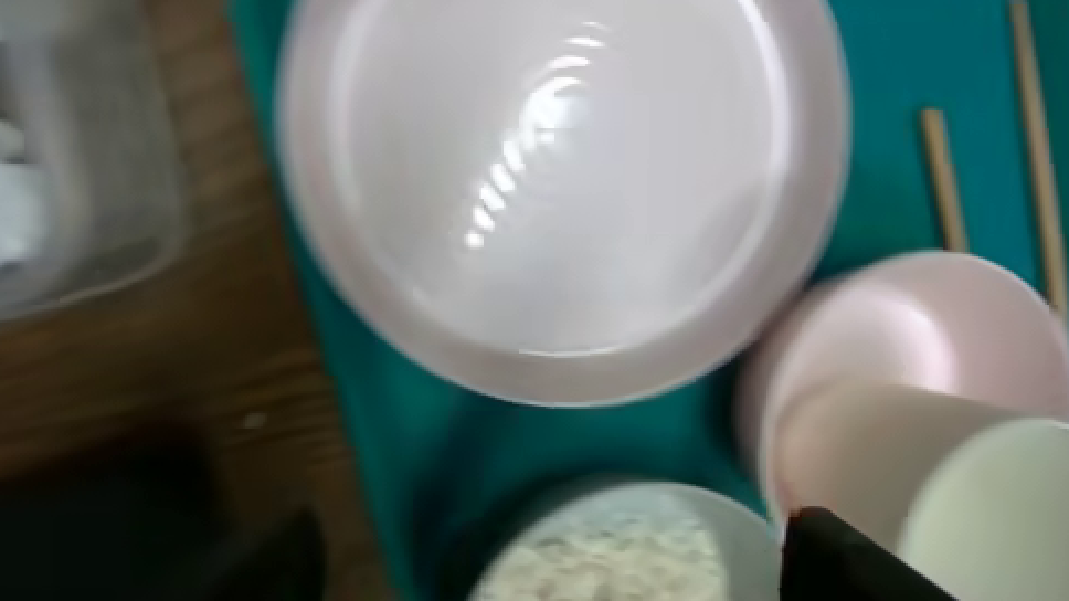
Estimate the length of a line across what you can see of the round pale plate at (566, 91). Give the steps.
True span ≈ 19.0 cm
Opposite edges: (281, 143), (847, 143)
Span in pixels = 847 − 281 = 566 px
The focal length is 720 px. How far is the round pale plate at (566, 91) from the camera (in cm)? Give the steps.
Depth = focal length × true span ÷ span in pixels = 720 × 19.0 ÷ 566 = 24.2 cm
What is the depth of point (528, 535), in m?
0.24
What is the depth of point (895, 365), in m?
0.26
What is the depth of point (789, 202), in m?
0.26
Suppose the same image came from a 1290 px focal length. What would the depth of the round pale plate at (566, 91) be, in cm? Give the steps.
Depth = focal length × true span ÷ span in pixels = 1290 × 19.0 ÷ 566 = 43.3 cm
